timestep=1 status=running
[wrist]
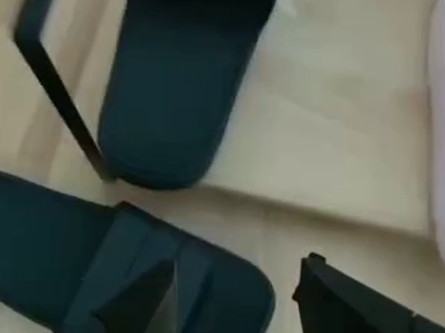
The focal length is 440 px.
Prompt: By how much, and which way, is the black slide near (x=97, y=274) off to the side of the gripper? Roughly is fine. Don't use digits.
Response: seventy-one millimetres to the left

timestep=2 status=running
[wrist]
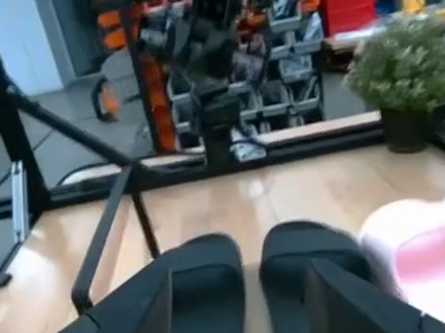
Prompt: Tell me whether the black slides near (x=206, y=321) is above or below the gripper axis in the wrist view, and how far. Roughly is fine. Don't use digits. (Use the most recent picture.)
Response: one hundred seventy-five millimetres down

